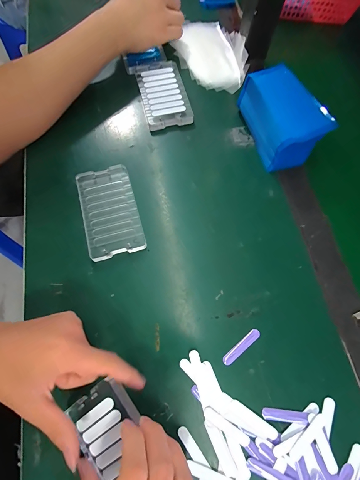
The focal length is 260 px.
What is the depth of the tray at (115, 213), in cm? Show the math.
Edge pixels: (90, 171), (111, 258)
Real size ≈ 11.6 cm
Size in the image = sqrt((111 - 90)^2 + (258 - 171)^2) = 89 px
Distance = focal length * real size / size in the image = 260 * 11.6 / 89 = 33.9 cm
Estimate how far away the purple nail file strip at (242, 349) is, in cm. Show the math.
Edge pixels: (224, 364), (258, 330)
Real size ≈ 5.3 cm
Size in the image = sqrt((258 - 224)^2 + (364 - 330)^2) = 48 px
Distance = focal length * real size / size in the image = 260 * 5.3 / 48 = 28.7 cm
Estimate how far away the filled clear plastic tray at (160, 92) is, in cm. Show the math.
Edge pixels: (156, 62), (171, 126)
Real size ≈ 10.3 cm
Size in the image = sqrt((171 - 156)^2 + (126 - 62)^2) = 66 px
Distance = focal length * real size / size in the image = 260 * 10.3 / 66 = 40.6 cm
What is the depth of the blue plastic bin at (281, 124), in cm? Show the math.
Edge pixels: (262, 70), (303, 164)
Real size ≈ 14.1 cm
Size in the image = sqrt((303 - 262)^2 + (164 - 70)^2) = 103 px
Distance = focal length * real size / size in the image = 260 * 14.1 / 103 = 35.6 cm
